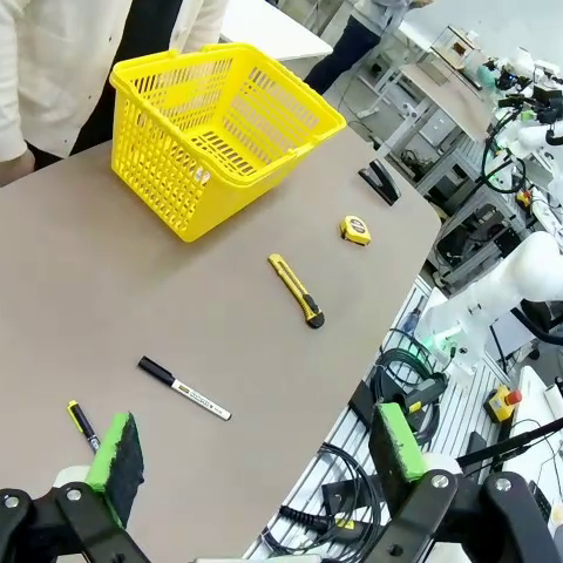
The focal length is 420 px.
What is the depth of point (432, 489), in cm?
8.7
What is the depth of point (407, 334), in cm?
100.4
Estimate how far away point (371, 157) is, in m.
1.094
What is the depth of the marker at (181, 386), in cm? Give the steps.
True size ≈ 13.6 cm
Opposite edges: (140, 360), (229, 417)
Apparent size = √((229 − 140)² + (417 − 360)²) = 106 px
Depth = focal length × true size / apparent size = 420 × 13.6 / 106 = 53.9 cm
